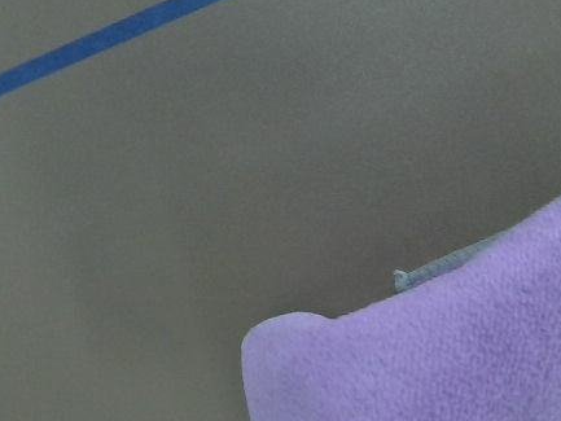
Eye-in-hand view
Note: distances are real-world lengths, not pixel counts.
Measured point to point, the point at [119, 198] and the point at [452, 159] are 14.8 cm apart.
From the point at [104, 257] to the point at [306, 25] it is 13.7 cm.
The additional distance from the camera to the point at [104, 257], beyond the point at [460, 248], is 3.8 cm.
